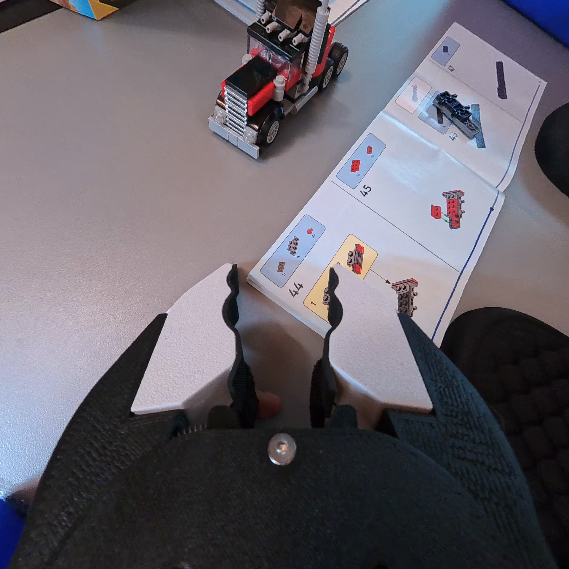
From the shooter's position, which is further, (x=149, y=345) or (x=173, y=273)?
(x=173, y=273)

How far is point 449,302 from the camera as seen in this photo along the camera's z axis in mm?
165

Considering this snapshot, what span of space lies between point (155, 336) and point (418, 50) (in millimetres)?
356

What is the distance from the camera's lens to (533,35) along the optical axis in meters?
0.30

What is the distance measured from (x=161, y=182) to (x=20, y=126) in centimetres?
9.0

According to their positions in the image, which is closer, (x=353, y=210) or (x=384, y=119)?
(x=353, y=210)

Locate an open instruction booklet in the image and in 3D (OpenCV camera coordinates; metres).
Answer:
(400, 191), at (0.090, -0.073, 0.186)

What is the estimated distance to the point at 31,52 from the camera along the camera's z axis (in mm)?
163

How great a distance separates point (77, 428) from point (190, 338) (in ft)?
0.11

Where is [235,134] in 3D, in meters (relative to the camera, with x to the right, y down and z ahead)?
(-0.033, -0.101, 0.161)

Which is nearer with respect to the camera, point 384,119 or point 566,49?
point 384,119

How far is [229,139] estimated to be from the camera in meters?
0.17

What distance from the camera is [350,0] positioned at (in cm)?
24.5

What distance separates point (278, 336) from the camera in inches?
5.45

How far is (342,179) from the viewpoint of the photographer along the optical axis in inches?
7.06

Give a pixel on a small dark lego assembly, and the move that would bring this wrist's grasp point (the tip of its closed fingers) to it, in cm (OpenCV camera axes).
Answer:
[458, 115], offset (15.5, -14.0, 6.8)

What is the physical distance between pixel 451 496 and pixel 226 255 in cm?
13.5

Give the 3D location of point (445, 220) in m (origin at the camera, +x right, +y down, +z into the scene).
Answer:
(0.125, -0.049, 0.185)

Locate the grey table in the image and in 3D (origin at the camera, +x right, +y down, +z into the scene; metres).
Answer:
[92, 184], at (-0.116, -0.061, 0.145)

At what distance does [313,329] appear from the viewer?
0.14 meters
